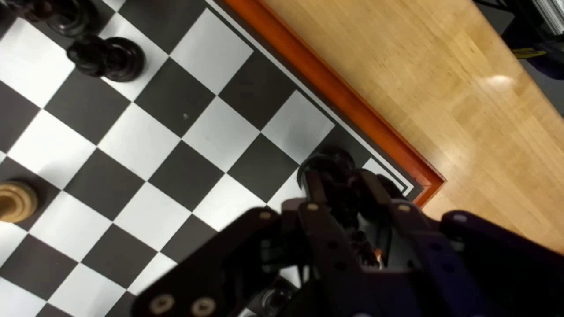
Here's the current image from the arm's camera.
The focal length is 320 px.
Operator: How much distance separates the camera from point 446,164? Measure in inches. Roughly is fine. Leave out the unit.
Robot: 11
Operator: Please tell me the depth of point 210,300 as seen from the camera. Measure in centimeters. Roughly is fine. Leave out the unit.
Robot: 8
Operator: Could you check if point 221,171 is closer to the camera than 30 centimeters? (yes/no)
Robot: Yes.
